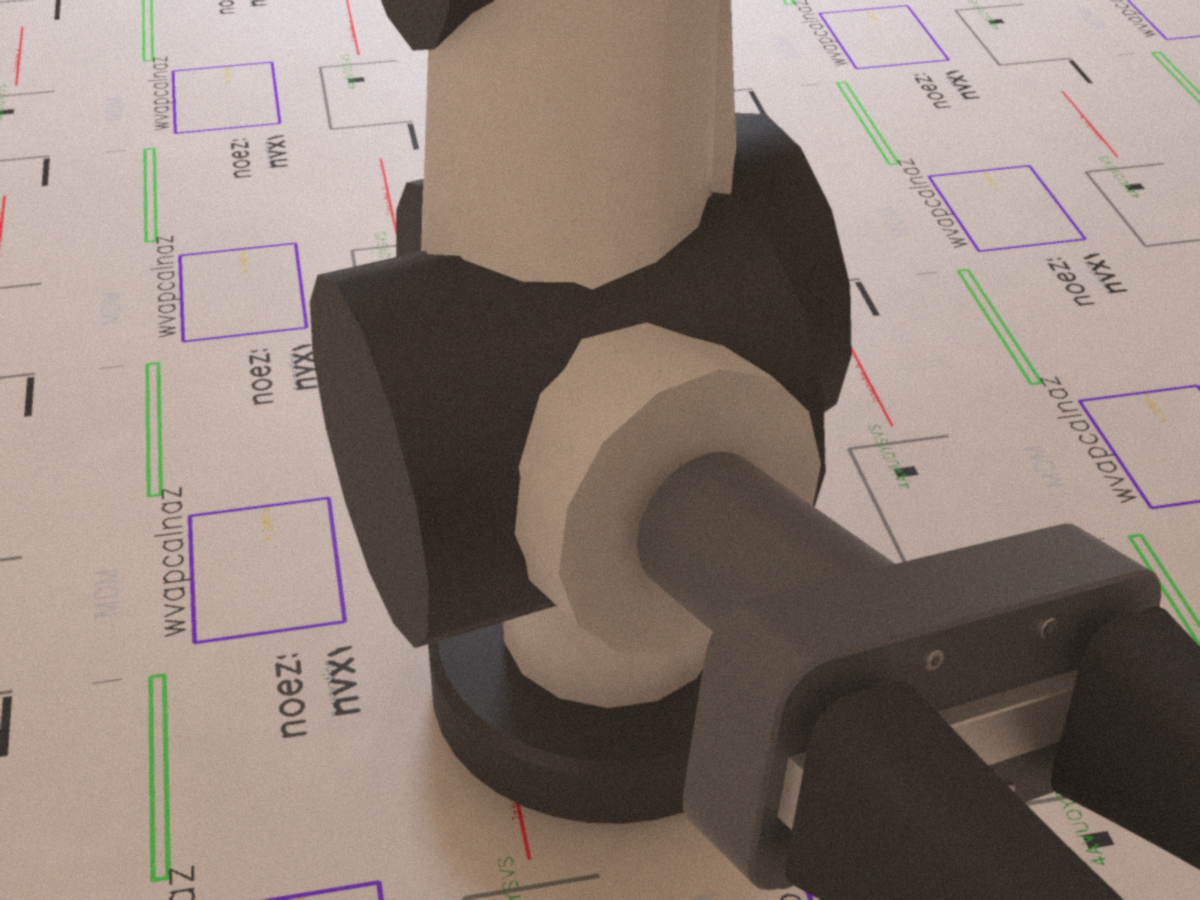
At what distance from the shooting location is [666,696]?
0.650 meters

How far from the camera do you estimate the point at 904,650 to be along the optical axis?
1.171 feet

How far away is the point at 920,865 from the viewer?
326 mm

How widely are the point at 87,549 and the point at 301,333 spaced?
0.176m

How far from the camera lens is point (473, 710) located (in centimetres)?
64.4

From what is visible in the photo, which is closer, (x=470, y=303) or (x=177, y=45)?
(x=470, y=303)

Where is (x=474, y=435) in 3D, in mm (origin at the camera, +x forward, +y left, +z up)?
(447, 32, 4)

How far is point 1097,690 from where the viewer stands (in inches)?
14.97

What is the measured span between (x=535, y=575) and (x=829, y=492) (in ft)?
1.155

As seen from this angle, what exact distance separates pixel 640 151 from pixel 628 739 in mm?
248

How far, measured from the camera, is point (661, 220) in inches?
18.76

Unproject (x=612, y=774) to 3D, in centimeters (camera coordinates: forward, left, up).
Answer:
(62.6, -0.5, -11.7)

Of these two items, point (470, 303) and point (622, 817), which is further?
point (622, 817)

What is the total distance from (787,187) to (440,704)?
24.6 centimetres

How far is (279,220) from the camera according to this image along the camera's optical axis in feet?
3.164

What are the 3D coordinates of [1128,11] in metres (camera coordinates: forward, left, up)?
(1.170, -0.357, 0.296)

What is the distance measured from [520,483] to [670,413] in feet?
0.146

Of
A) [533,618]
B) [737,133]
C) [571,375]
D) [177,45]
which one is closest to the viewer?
[571,375]

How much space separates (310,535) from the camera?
30.24 inches

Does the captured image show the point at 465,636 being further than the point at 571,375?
Yes

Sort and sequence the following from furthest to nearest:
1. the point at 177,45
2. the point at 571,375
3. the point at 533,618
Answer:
the point at 177,45 → the point at 533,618 → the point at 571,375

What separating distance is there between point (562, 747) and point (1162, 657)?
0.972 feet

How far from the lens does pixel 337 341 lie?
19.15 inches
